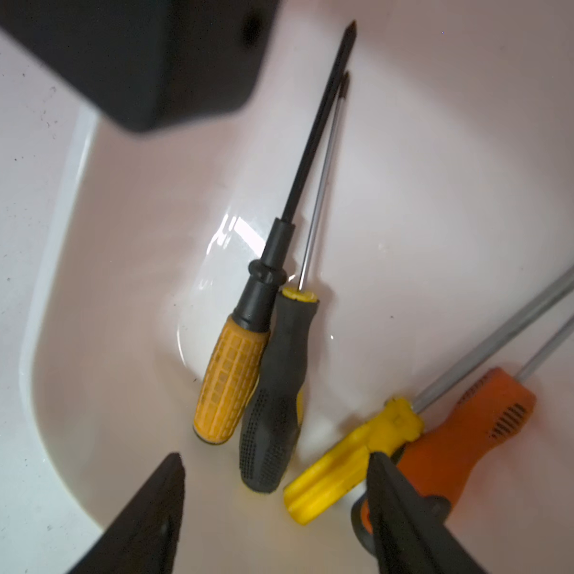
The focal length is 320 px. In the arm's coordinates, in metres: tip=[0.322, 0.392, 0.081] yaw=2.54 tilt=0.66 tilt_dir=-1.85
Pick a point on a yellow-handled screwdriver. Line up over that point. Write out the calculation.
Yellow-handled screwdriver: pixel (231, 373)
Spot straight below the gripper: (313, 422)
Offset right in the image ~ -0.032 m
Offset up in the image ~ 0.022 m
Image right, in the arm's axes = (cos(yaw), sin(yaw)) = (cos(2.54), sin(2.54)) = (-0.824, 0.566)
Image up, in the arm's axes = (-sin(yaw), cos(yaw)) = (-0.566, -0.824)
Move = offset right * image right + offset up * image up = -0.032 * (-0.824, 0.566) + 0.022 * (-0.566, -0.824) = (0.014, -0.036) m
New position = tip + move = (0.322, 0.392) + (0.014, -0.036) = (0.336, 0.356) m
Length of the move = sqrt(0.014**2 + (-0.036)**2) = 0.039 m
Lined up to begin with (within 0.02 m)? 0.039 >= 0.02, so no
